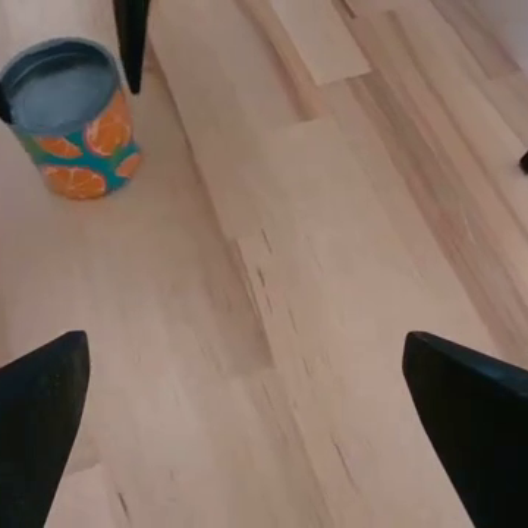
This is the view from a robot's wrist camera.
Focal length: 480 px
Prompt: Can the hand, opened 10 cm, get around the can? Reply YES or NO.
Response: YES.

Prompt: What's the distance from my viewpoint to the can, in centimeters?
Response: Approx. 23.8 cm.

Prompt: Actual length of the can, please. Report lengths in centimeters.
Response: Approx. 8.4 cm.

